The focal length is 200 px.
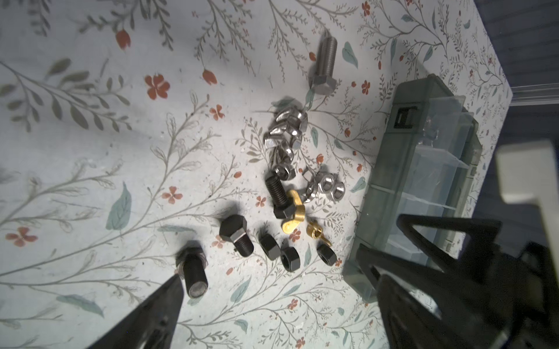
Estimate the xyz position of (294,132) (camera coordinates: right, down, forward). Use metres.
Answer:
(0.015, -0.039, 0.195)

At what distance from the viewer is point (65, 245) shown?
136mm

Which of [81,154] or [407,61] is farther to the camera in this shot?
[407,61]

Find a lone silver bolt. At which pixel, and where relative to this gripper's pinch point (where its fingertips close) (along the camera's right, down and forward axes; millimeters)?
[325,66], offset (47, -155, 108)

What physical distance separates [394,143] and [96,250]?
0.334 metres

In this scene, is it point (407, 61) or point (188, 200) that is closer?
point (188, 200)

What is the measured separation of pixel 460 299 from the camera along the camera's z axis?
0.113m

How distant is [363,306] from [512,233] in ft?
1.741

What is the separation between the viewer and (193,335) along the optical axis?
200mm

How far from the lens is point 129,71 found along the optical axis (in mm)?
136

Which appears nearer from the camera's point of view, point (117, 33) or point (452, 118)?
point (117, 33)

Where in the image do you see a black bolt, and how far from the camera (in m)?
[194, 272], 0.157 m

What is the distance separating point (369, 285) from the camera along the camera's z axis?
0.870 feet

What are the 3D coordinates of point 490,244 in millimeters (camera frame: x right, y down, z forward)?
(187, 58, 173)

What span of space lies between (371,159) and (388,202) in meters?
0.062

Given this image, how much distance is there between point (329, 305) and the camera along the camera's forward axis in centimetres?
30.9

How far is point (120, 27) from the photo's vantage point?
129mm

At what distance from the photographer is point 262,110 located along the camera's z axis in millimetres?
190

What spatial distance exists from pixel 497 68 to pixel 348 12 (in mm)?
506
